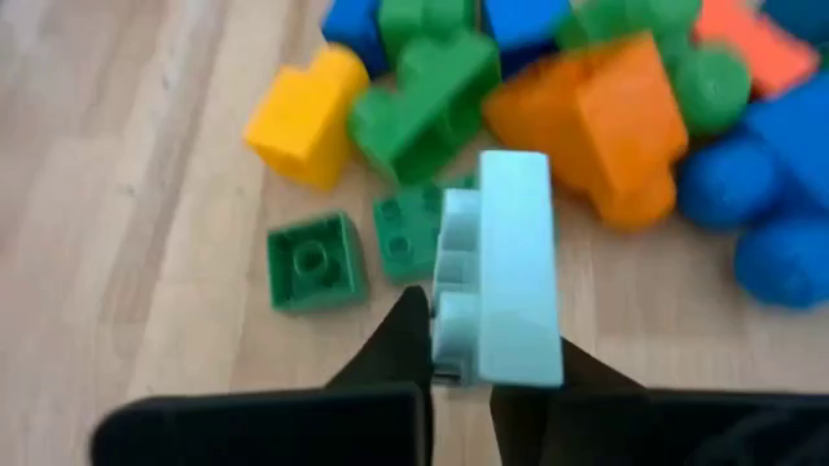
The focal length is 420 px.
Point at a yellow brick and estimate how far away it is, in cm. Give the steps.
Location: (306, 114)
Edges: (280, 173), (350, 52)
Apparent size = √((350 − 280)² + (173 − 52)²) = 140 px
Real size ≈ 6.0 cm
Depth = focal length × real size / apparent size = 420 × 6.0 / 140 = 18.0 cm
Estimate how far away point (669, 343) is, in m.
0.146
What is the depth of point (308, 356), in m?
0.168
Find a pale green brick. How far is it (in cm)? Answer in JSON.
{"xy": [507, 272], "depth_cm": 6.4}
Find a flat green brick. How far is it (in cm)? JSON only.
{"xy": [311, 262], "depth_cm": 16.1}
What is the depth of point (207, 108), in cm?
22.8
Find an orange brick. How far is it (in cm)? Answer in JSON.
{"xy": [600, 123], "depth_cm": 12.7}
